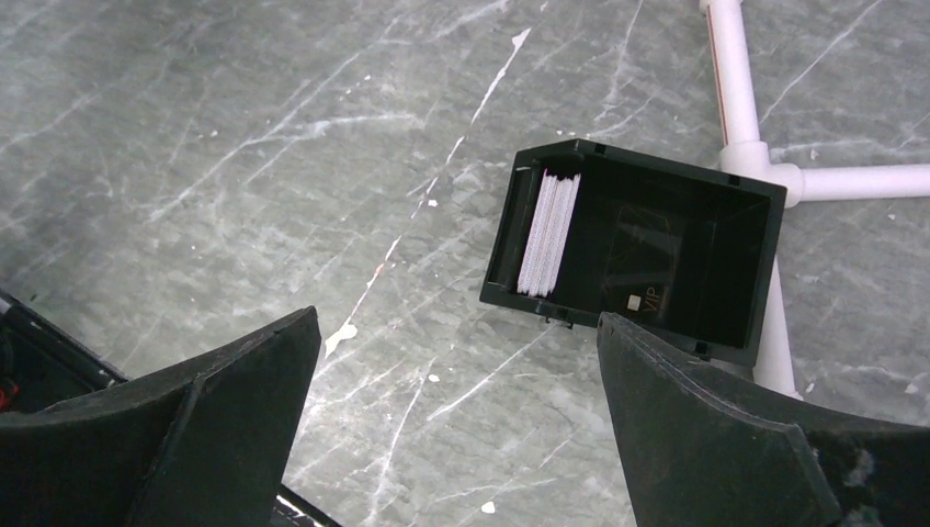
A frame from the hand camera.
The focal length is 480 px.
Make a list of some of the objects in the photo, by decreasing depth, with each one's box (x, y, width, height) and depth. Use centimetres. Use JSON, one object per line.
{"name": "black plastic box", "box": [480, 139, 306, 227], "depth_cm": 37.8}
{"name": "white plastic pipe", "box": [700, 0, 60, 146], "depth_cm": 36.7}
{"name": "white plastic pipe", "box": [801, 165, 129, 36], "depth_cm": 35.6}
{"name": "white plastic pipe", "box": [753, 260, 49, 140], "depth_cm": 33.8}

